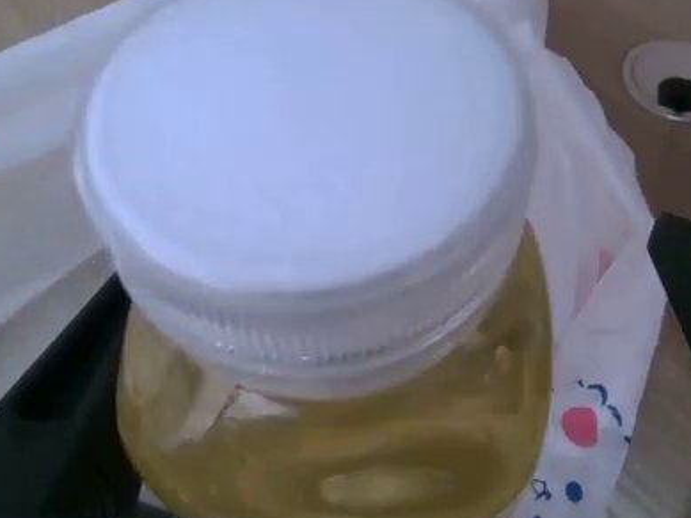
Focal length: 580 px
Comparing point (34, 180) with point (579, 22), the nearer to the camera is point (34, 180).
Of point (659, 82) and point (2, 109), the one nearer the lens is point (2, 109).
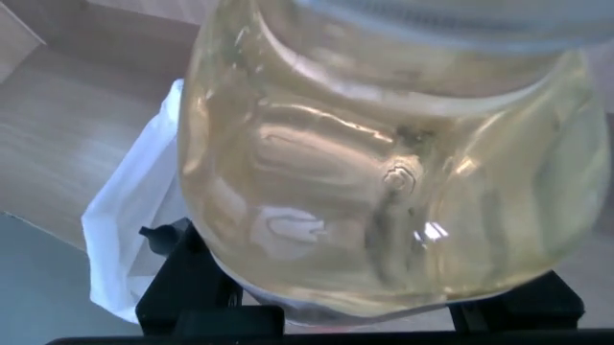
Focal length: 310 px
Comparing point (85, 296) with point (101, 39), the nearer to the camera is point (101, 39).
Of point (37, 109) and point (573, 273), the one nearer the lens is point (573, 273).
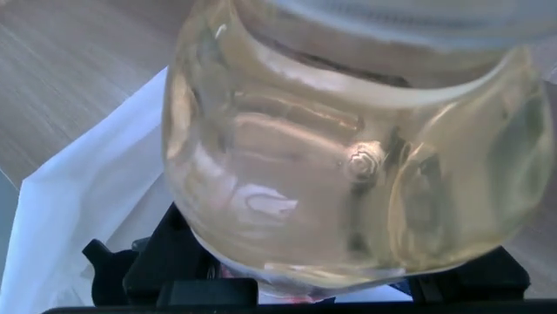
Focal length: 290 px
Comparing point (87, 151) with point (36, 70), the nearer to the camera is point (87, 151).
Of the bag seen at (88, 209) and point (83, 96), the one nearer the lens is the bag seen at (88, 209).
